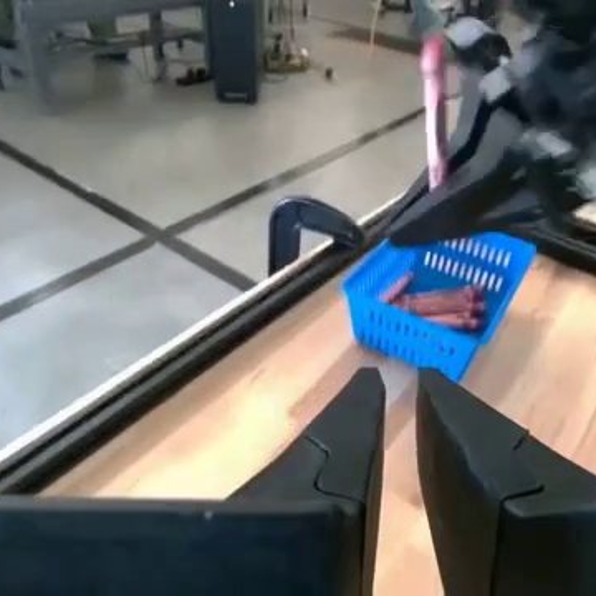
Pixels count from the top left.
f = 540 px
Q1. Left or right of the gripper: the blue basket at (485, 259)? Answer in a sentence.
A1. The answer is right.

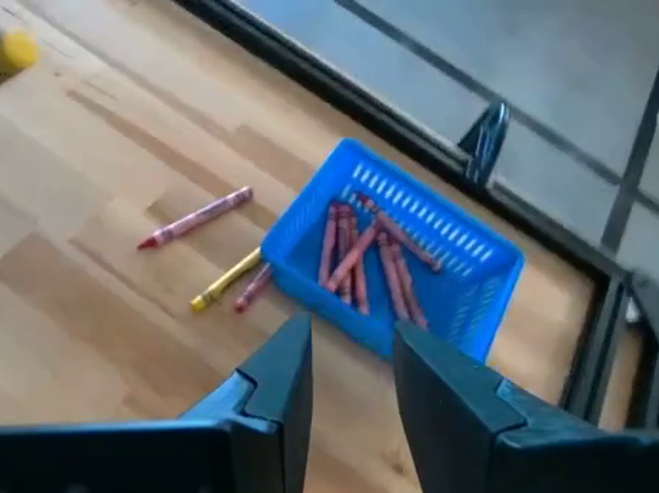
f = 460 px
Q2. Left or right of the gripper: the blue basket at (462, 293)? Answer in a sentence.
A2. The answer is right.

